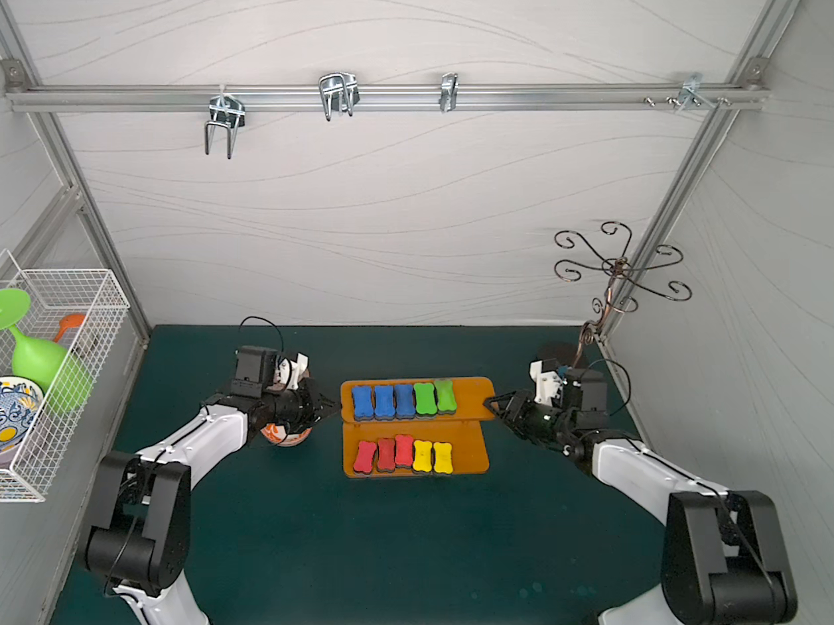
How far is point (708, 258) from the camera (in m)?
0.912
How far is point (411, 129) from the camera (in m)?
0.896
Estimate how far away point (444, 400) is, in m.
0.902
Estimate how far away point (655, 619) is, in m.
0.556
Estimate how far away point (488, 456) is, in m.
0.996
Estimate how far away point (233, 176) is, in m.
0.960
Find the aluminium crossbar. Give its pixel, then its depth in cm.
(677, 97), 79.4 cm
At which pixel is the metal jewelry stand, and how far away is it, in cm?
(620, 276), 89.9 cm
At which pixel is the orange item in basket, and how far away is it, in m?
(68, 321), 0.783 m
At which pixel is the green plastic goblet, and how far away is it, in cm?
(0, 310), 59.2 cm
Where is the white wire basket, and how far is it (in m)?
(11, 393), 0.640 m
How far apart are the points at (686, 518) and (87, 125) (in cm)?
108.3
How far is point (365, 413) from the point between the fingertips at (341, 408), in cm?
5.3
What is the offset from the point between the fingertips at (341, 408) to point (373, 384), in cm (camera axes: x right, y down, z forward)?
6.0, -4.5, 0.8
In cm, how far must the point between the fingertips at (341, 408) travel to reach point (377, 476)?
17.0
